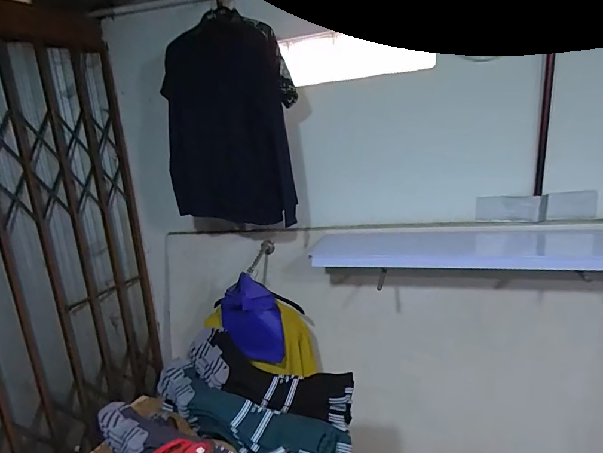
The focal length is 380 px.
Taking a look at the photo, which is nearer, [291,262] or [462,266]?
[462,266]

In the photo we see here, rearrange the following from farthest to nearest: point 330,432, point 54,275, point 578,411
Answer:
point 54,275 → point 578,411 → point 330,432

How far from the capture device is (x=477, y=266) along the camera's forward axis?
148.5 cm

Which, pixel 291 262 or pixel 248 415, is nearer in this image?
pixel 248 415

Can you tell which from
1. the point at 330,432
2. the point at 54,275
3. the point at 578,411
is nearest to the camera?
the point at 330,432

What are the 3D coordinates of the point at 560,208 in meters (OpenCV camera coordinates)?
(0.966, -0.067, 1.470)

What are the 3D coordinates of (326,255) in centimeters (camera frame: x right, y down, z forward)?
(10.8, 12.9, 169.7)

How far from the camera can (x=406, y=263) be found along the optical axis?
157.4cm

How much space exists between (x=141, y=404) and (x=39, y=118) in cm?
127.9

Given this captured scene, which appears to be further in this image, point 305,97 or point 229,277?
point 229,277

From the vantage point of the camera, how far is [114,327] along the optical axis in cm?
196.4

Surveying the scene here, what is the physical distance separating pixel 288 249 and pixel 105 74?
1.218 metres

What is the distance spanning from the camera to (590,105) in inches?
52.55

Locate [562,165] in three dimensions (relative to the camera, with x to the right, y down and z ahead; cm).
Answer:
(94.8, -22.0, 143.3)

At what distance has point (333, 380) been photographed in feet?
3.392

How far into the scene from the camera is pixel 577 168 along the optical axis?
1412mm

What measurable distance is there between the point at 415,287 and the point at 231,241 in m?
0.843

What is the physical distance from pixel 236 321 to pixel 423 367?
31.18 inches

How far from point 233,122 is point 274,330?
0.827 metres

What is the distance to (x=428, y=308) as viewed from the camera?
1566 mm

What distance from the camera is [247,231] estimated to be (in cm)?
175.5

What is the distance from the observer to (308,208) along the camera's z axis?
1705 mm

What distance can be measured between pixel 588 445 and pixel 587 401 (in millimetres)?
154
